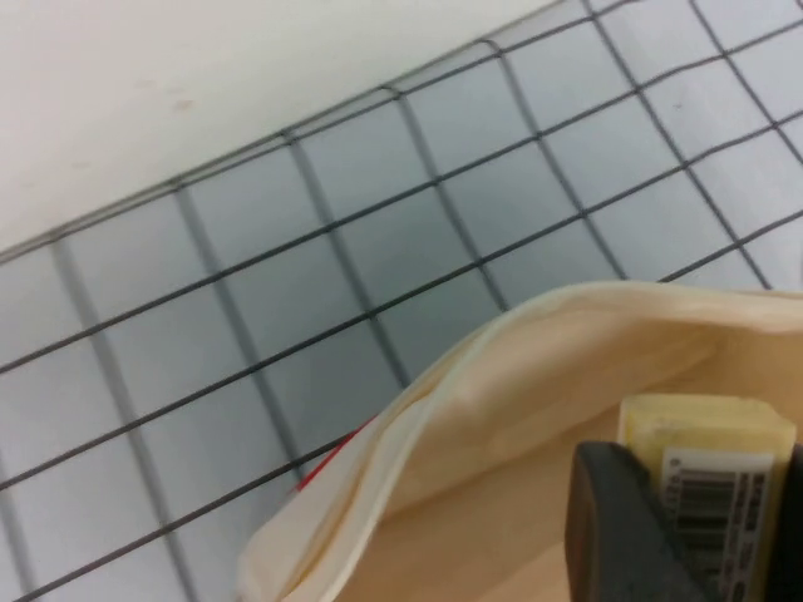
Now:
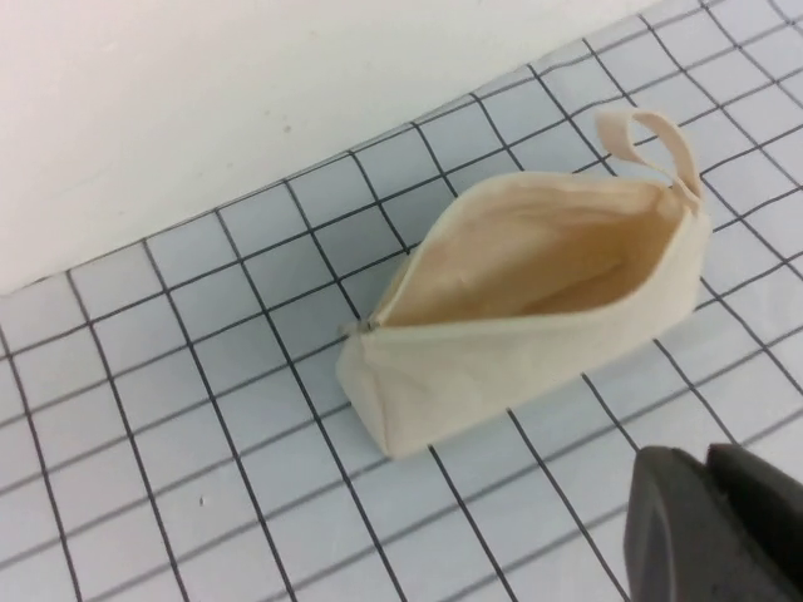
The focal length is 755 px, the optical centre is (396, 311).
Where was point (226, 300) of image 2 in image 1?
[91, 391]
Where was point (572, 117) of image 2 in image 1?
[643, 89]
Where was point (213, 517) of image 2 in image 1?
out of view
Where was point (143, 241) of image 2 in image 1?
out of view
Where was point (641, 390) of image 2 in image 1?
hidden
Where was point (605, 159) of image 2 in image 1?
[690, 166]
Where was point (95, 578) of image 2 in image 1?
out of view
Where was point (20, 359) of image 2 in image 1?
out of view
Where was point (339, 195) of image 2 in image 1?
[277, 210]
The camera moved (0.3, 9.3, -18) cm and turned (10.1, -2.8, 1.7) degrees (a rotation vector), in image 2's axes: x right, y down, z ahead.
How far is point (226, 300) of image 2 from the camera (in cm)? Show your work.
Match in image 1: (91, 391)
Lens distortion: small
With the camera's turn undone = (91, 391) rotated by (-10.1, 2.8, -1.7) degrees = (128, 536)
Parallax in y = 536 - 300 = 236 px
Pixels from centre = 536 - 311 = 225 px
Depth = (focal length * move down - pixels from centre * move ahead) / parallax = (755 * 9.3 - 225 * (-18)) / 236 = (7021.5 - (-4050)) / 236 = 11071.5 / 236 = 46.9 cm
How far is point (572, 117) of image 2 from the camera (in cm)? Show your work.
Match in image 1: (643, 89)
Lens distortion: small
With the camera's turn undone = (643, 89) rotated by (-10.1, 2.8, -1.7) degrees = (670, 218)
Parallax in y = 218 - 117 = 101 px
Pixels from centre = 218 - 311 = -93 px
Depth = (focal length * move down - pixels from centre * move ahead) / parallax = (755 * 9.3 - (-93) * (-18)) / 101 = (7021.5 - 1674) / 101 = 5347.5 / 101 = 52.9 cm
